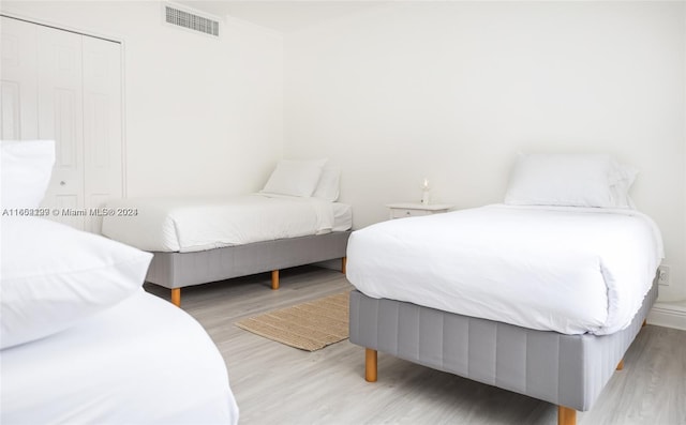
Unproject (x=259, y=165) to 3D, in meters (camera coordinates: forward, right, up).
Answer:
(5.14, -0.86, 0.49)

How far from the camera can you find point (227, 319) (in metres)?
3.12

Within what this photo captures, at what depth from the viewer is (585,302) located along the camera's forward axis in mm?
1511

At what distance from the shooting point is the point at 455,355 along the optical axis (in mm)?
1852

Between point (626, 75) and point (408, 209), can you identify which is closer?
point (626, 75)

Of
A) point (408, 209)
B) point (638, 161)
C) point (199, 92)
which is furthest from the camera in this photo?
point (199, 92)

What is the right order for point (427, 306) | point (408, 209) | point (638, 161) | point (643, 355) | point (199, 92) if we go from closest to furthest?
point (427, 306), point (643, 355), point (638, 161), point (408, 209), point (199, 92)

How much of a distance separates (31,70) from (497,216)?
11.0 feet

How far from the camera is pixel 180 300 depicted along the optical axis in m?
3.58

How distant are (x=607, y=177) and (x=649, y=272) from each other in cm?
98

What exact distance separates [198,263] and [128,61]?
188cm

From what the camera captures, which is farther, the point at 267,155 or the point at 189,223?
the point at 267,155

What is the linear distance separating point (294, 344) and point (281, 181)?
7.71 feet

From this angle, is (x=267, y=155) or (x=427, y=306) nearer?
(x=427, y=306)

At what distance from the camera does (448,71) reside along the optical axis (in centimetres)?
397

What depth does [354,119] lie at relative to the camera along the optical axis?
4.64 metres

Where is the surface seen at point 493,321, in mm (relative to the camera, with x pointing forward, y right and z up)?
(1744, 529, -384)

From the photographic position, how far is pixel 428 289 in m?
1.87

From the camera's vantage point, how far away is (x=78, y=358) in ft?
2.58

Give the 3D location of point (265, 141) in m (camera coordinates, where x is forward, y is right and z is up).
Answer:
(5.16, -0.81, 0.73)

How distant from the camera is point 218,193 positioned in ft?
15.7

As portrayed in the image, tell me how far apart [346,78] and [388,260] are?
10.1 feet

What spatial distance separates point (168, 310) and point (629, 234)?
6.09 feet
